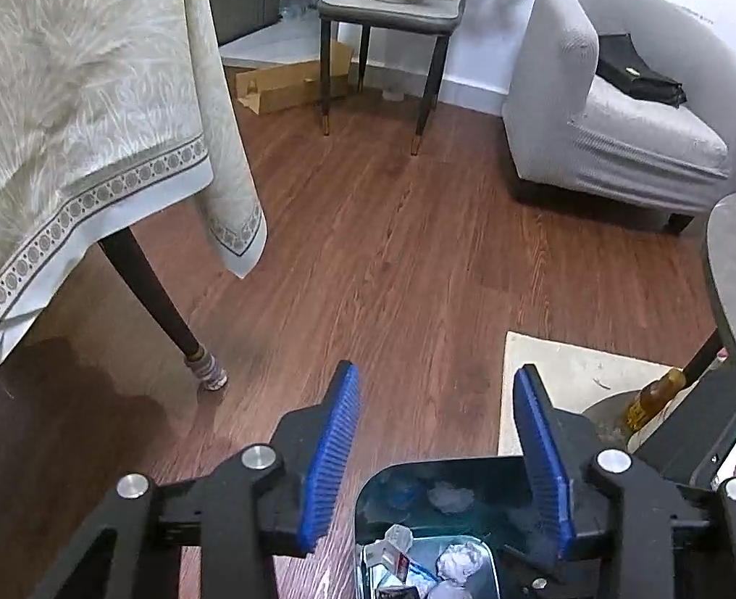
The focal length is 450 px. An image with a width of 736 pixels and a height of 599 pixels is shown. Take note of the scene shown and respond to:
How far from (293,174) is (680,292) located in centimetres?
112.1

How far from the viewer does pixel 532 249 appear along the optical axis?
1058 mm

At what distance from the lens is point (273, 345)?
32.23 inches

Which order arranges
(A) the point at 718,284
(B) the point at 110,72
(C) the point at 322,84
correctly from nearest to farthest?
(A) the point at 718,284
(B) the point at 110,72
(C) the point at 322,84

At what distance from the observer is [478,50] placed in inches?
56.95

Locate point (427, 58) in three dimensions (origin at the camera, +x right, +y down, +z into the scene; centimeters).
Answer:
(20.5, -92.7, 153.0)

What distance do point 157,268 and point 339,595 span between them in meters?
0.745

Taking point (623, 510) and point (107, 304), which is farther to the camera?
point (107, 304)

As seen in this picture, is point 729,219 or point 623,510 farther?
point 729,219

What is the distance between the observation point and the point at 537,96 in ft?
3.157

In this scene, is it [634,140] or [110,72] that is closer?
[110,72]

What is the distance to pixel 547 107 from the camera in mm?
926

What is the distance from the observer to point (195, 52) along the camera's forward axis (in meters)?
0.330

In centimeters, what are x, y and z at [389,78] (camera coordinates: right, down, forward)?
(6.4, -87.0, 161.3)

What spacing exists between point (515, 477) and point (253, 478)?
1.382 feet

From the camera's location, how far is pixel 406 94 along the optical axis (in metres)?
1.644

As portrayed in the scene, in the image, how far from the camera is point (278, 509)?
0.248 ft

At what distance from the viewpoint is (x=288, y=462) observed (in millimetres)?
88

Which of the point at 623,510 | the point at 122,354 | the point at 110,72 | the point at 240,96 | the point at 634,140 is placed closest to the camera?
the point at 623,510

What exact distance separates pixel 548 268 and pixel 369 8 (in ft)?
2.833

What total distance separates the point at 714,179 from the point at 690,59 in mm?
428

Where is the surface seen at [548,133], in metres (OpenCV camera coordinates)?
(0.433, -0.404, 0.969)

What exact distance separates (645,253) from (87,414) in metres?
1.399
